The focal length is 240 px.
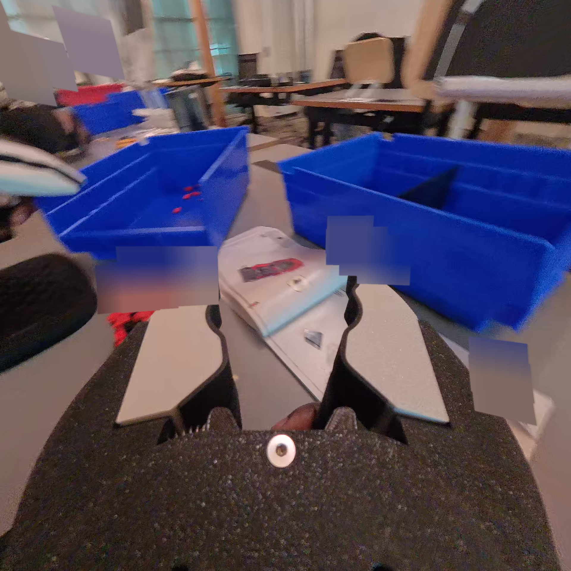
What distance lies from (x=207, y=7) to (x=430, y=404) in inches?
305.34

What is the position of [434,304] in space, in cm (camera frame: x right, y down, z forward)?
(14.5, 1.8, 23.4)

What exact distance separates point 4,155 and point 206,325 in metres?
0.31

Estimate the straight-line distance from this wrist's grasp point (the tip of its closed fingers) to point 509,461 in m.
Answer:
0.12

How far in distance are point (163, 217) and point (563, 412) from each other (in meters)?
0.54

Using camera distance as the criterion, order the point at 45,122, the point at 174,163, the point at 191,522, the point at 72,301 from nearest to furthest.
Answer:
the point at 191,522
the point at 72,301
the point at 174,163
the point at 45,122

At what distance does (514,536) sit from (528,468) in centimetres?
1.5

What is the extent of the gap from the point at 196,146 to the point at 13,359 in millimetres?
439

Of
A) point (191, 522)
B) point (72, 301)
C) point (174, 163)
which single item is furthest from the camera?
point (174, 163)

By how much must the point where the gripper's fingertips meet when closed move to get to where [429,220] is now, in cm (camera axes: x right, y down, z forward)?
(11.5, -4.2, 4.4)

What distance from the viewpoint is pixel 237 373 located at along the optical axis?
8.21 inches

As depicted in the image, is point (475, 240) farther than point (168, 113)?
No

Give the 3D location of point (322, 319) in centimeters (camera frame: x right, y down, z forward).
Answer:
(3.7, 3.4, 24.4)

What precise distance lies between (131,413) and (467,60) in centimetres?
50.1

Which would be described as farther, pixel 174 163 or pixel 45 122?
pixel 45 122

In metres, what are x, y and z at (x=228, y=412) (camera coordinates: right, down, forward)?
(-0.014, 0.032, 0.060)

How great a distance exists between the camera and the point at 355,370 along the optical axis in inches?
2.77

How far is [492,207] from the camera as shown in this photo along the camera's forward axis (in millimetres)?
313

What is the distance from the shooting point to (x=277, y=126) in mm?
4468

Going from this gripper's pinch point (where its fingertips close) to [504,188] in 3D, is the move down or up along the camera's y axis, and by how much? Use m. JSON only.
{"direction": "up", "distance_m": 0.111}

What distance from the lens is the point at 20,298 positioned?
271 millimetres

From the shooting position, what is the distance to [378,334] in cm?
8.3

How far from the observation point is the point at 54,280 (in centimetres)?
29.5

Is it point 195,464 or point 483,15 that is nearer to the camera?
point 195,464

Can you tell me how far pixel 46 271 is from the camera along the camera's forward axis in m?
0.31

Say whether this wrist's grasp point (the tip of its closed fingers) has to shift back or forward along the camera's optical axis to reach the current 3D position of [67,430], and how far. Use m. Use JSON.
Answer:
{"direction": "back", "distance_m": 0.087}

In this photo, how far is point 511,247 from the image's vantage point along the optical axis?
0.506 ft
